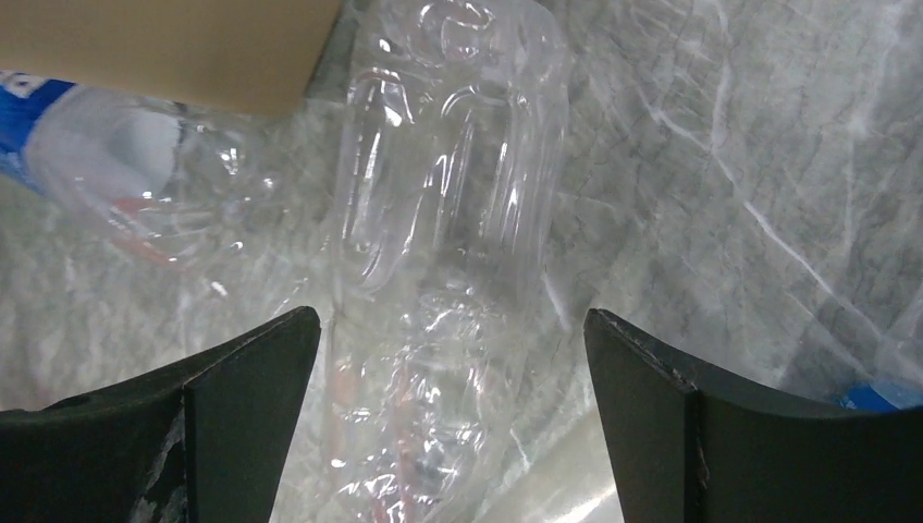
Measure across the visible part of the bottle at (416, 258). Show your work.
Physical size: about 8.8 cm
Edges: (330, 247), (540, 275)
Apparent size = sqrt((540 - 330)^2 + (275 - 247)^2) = 212 px
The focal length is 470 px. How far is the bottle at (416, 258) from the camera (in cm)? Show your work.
Distance from the camera = focal length * physical size / apparent size = 470 * 8.8 / 212 = 19.5 cm
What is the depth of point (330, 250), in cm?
20.0
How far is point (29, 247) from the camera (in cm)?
23.3
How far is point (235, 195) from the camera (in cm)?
20.5
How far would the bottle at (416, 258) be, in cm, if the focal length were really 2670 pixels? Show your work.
Distance from the camera = focal length * physical size / apparent size = 2670 * 8.8 / 212 = 110.8 cm
